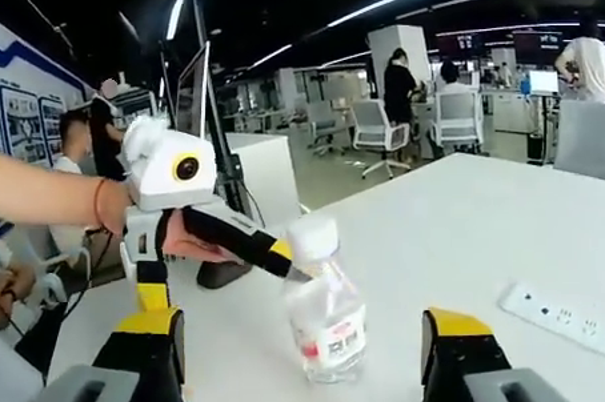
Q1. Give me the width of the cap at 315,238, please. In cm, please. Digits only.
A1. 3.0

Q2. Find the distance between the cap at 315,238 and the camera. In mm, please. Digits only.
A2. 162

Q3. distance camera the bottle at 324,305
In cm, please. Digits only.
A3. 16.8

